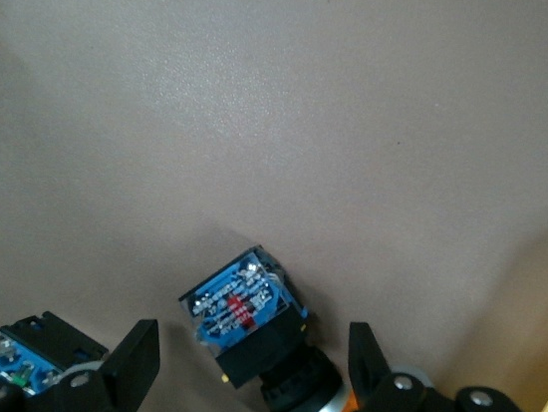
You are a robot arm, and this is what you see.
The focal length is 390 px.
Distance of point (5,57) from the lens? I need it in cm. 16.8cm from the camera.
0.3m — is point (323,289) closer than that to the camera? yes
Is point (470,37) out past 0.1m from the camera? yes
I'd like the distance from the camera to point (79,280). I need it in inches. I'd say 6.5in.
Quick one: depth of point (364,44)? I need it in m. Around 0.160m.
